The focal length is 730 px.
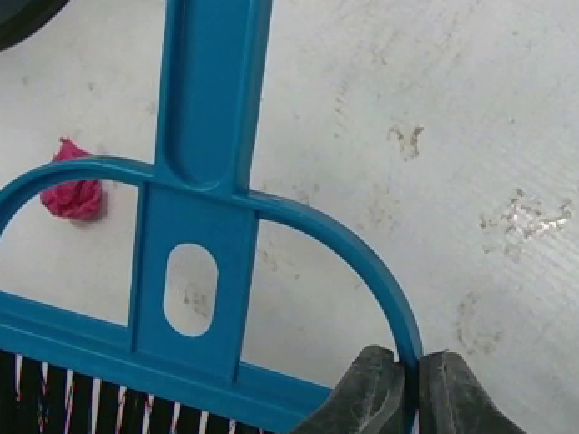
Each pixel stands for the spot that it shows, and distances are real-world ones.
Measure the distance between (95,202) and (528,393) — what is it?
27.4 cm

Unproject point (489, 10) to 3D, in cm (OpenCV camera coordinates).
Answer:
(8.9, -9.1, 31.8)

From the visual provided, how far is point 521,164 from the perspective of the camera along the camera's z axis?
11.28 inches

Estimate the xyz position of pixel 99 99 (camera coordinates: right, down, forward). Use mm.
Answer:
(-112, -70, 474)

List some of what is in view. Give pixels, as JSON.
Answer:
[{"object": "brush", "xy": [174, 296]}, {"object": "small pink scrap", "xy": [72, 194]}]

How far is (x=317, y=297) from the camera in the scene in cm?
32.9

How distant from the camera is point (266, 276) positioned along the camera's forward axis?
351mm

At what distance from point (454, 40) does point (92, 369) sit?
0.745 ft

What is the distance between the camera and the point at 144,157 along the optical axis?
43.2 centimetres

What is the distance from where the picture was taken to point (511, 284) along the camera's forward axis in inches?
10.78

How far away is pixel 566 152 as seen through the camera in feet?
0.906

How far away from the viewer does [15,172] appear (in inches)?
19.88

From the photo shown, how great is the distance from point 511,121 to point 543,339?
94 millimetres

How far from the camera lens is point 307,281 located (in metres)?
0.336

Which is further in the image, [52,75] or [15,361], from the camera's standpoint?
[52,75]

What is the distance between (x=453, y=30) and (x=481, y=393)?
0.250 meters

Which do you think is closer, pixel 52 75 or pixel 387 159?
pixel 387 159
